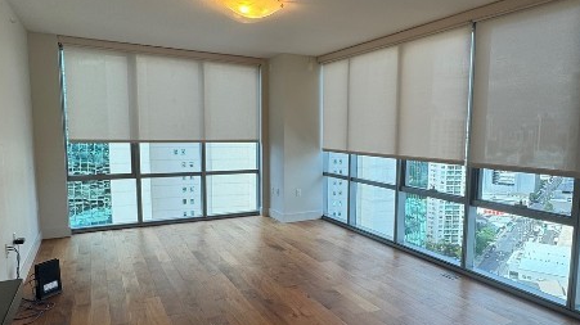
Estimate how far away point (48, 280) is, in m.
3.46
